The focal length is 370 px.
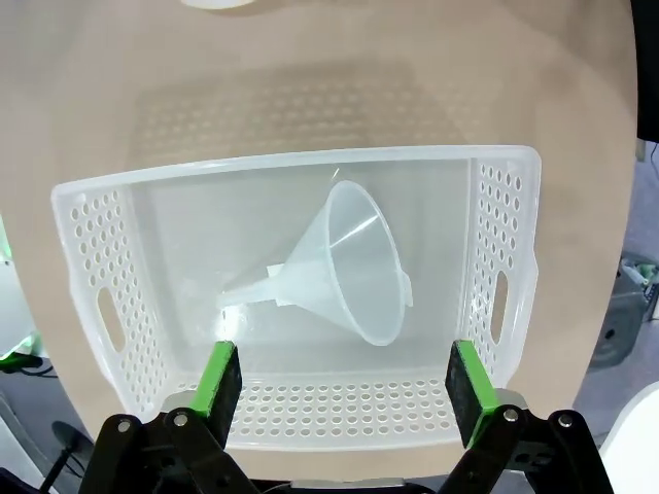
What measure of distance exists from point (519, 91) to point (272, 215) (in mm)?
202

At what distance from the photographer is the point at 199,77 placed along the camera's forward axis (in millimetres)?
230

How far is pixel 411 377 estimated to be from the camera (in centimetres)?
31.3

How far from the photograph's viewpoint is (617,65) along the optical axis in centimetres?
20.8

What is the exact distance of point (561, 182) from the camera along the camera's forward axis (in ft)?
0.816

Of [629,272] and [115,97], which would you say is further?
[629,272]

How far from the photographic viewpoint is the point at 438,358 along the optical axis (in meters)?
0.310

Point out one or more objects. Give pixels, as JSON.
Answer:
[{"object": "clear funnel", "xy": [349, 263]}]

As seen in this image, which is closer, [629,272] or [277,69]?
[277,69]

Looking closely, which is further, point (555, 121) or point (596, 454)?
point (555, 121)

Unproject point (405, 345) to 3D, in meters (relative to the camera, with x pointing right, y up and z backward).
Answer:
(0.062, -0.079, -0.305)

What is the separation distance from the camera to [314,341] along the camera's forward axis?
30.5 cm

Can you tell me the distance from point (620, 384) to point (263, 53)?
210.6cm

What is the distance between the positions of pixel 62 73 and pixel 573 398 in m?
0.592

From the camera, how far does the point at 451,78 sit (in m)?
0.226

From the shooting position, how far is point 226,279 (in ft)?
0.937

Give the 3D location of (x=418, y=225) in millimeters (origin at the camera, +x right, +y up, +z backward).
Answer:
(63, 19, -266)

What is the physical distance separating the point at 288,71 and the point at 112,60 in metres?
0.141
